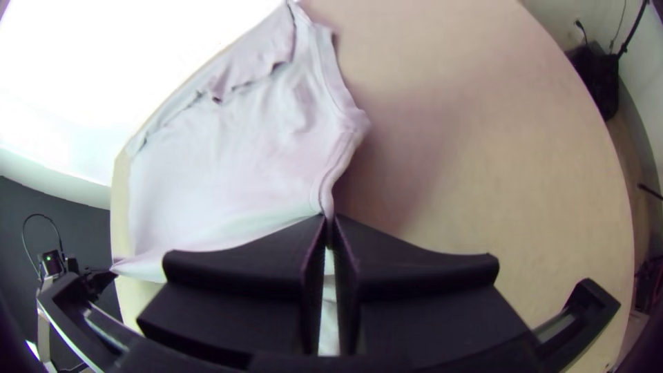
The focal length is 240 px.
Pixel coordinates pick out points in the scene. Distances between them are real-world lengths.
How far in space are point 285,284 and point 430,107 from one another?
22.5 centimetres

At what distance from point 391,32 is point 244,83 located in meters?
0.226

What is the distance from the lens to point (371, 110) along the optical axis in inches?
9.74

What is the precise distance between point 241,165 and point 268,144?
4.9 centimetres

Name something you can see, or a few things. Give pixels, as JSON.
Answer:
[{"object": "ribbed band", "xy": [323, 190]}]

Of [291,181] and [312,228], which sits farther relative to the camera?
[291,181]

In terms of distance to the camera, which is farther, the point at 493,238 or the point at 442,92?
the point at 442,92

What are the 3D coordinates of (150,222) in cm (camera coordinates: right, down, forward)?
(-37.6, 13.7, 37.9)

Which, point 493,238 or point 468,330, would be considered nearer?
point 468,330

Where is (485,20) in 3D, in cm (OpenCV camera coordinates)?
(19.5, -17.3, 21.4)

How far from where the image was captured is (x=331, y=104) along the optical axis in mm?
256

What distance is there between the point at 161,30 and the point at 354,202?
0.504 m

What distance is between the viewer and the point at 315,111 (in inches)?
10.28

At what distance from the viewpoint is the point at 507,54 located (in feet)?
0.635

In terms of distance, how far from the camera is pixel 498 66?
19.6 cm

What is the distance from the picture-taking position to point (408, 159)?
0.712 ft

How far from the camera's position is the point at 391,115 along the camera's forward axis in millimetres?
237

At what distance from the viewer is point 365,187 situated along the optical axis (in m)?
0.228
